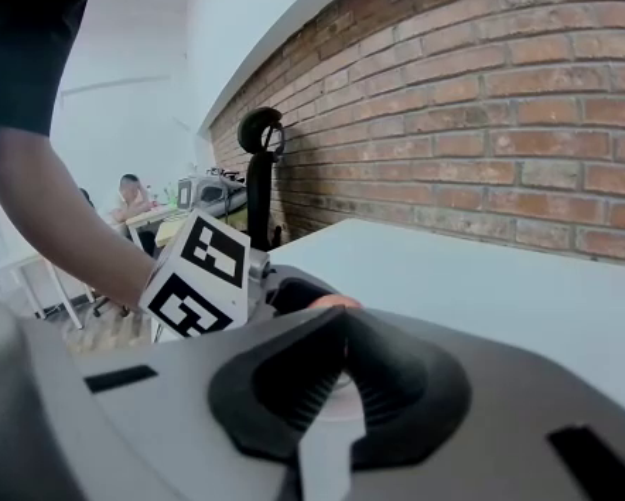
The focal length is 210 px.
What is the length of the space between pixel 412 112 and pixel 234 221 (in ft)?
3.227

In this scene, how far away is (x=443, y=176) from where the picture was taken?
0.389 meters

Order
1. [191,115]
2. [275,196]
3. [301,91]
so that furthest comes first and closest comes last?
1. [191,115]
2. [275,196]
3. [301,91]

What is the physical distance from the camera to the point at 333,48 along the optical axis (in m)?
0.464

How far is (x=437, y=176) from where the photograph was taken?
399 millimetres

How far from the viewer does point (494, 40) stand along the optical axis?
17.7 cm

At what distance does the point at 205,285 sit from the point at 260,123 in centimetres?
65.6

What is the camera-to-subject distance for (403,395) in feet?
0.244

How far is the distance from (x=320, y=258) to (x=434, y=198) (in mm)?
298

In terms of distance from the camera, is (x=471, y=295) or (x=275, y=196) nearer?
(x=471, y=295)

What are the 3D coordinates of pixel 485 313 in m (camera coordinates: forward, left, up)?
(0.233, -0.225, -0.097)

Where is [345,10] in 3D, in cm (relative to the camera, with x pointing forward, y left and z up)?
(36.8, -5.5, 65.5)

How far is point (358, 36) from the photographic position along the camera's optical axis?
1.259ft

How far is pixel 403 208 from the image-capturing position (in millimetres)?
510

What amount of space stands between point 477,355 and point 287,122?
928mm

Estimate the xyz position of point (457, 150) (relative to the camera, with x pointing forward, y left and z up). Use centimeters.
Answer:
(34.0, -29.1, 19.7)

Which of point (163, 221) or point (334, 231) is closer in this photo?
point (334, 231)

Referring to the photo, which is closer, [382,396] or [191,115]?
[382,396]

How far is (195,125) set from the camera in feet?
5.630

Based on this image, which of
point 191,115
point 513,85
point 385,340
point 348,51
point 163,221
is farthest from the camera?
point 191,115

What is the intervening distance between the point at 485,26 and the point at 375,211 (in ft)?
1.713

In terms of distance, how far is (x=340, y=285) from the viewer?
0.391m

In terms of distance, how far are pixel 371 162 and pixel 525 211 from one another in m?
0.397
